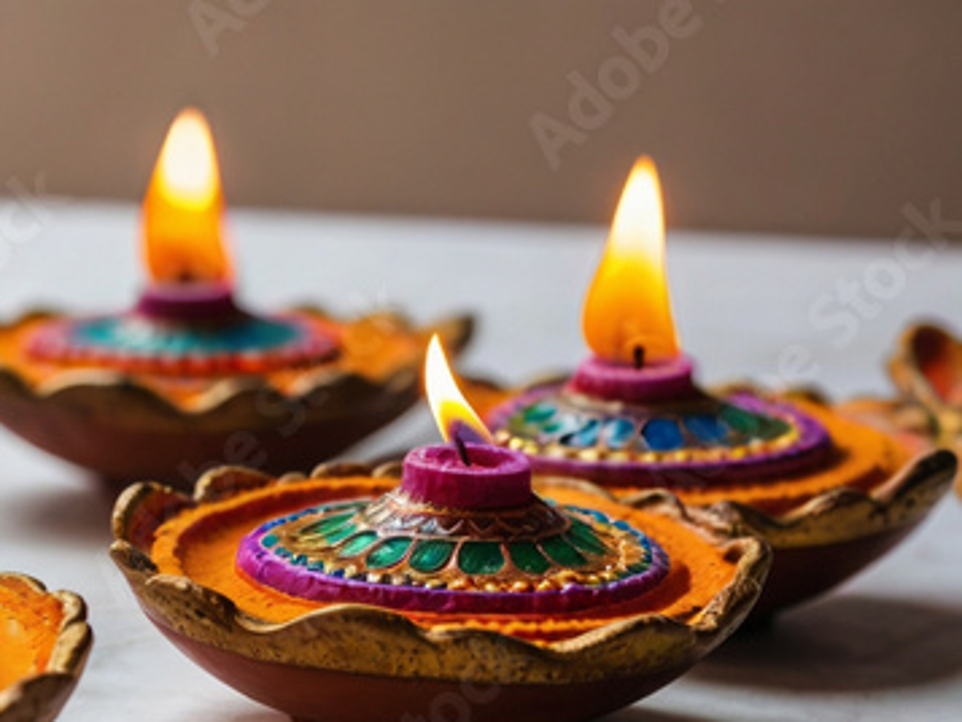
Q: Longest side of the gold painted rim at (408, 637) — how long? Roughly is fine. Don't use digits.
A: eight centimetres
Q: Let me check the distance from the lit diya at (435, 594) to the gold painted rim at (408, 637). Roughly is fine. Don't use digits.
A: two centimetres
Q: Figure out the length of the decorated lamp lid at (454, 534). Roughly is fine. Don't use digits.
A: six centimetres
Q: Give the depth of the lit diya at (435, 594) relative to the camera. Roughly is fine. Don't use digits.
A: forty-six centimetres
